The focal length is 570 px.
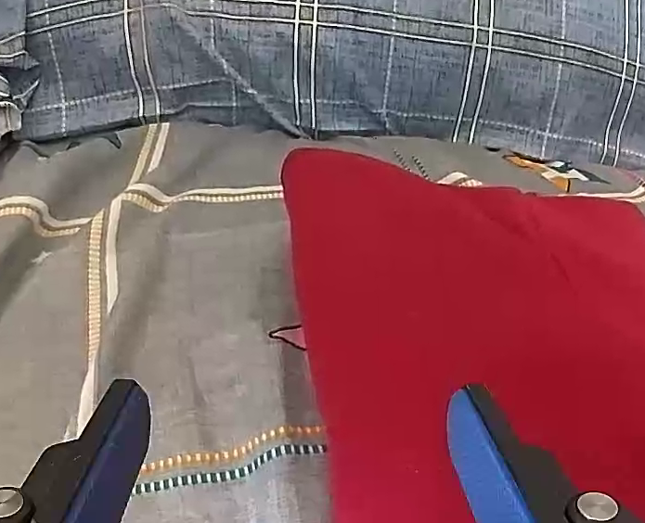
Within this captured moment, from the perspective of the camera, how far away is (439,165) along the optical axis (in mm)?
440

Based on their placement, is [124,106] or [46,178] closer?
[46,178]

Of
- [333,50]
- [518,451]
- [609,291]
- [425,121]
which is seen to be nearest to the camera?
[518,451]

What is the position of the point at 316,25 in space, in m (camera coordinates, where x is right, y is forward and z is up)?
(-0.004, 0.441, 0.193)

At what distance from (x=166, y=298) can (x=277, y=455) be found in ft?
0.371

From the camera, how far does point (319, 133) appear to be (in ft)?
1.632

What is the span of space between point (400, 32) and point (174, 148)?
0.210 m

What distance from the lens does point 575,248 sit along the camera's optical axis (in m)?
0.259

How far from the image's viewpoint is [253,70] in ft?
1.491

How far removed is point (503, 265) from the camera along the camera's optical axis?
0.779 ft

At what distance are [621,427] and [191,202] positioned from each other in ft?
0.947

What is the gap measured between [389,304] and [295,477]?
80mm

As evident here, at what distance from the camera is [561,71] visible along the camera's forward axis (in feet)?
1.532

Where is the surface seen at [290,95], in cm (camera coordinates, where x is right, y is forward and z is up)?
(-2.7, 47.2, 14.1)

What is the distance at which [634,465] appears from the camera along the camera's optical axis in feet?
0.508

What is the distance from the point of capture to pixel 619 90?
47.6cm

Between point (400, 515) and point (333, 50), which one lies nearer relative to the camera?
point (400, 515)

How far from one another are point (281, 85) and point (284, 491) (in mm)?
347

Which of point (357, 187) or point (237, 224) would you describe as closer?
point (357, 187)

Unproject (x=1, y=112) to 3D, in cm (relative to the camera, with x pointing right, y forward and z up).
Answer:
(-26.9, 41.5, 12.6)

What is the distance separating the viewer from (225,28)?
1.425ft

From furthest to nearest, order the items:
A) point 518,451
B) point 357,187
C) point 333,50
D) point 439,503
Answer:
point 333,50 > point 357,187 > point 439,503 > point 518,451

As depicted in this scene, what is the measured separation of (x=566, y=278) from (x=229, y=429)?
164mm
